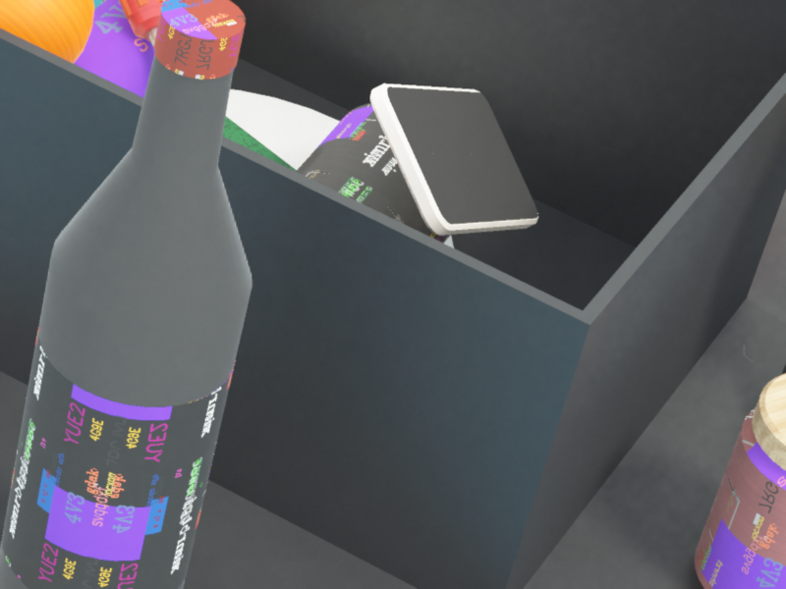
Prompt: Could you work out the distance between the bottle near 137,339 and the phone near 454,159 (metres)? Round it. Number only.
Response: 0.3

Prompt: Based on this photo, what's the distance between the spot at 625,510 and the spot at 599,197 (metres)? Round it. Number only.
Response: 0.2

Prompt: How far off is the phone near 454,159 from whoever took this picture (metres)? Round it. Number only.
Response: 1.3

